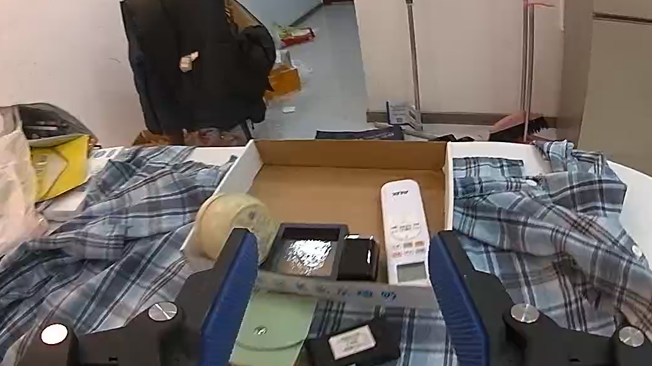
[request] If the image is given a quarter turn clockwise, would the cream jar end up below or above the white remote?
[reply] above
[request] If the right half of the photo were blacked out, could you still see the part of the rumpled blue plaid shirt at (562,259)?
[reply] no
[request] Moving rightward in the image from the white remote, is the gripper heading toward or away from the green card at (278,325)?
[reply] away from
